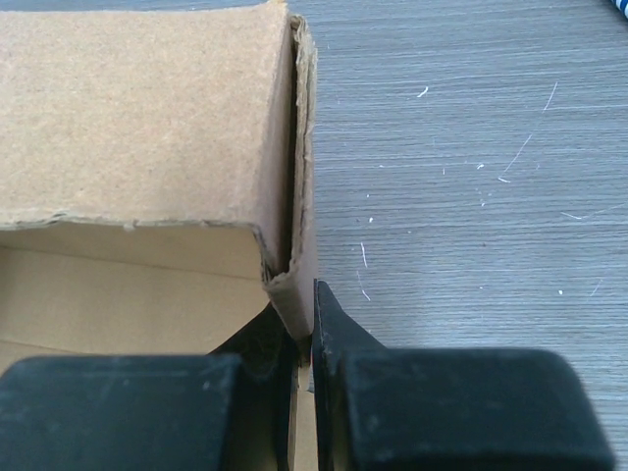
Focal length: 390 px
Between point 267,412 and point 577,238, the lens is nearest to point 267,412.
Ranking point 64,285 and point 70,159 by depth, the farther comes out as point 64,285.
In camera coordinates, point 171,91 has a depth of 0.08 m.
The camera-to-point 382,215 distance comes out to 0.26 m.
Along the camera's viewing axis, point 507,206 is 0.26 m out.
